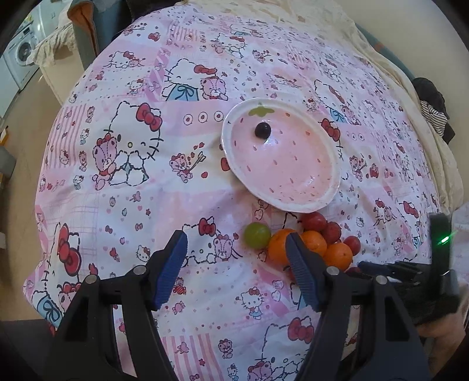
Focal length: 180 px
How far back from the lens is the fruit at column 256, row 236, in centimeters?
19.8 centimeters.
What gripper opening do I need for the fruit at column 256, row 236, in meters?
0.032 meters.
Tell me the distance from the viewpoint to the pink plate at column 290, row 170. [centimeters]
26.6 centimeters.
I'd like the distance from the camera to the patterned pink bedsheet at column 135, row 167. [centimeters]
20.3 centimeters.
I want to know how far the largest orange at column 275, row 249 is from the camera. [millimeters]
182 millimeters.
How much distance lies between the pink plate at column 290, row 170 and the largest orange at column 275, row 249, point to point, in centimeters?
13.1 centimeters.
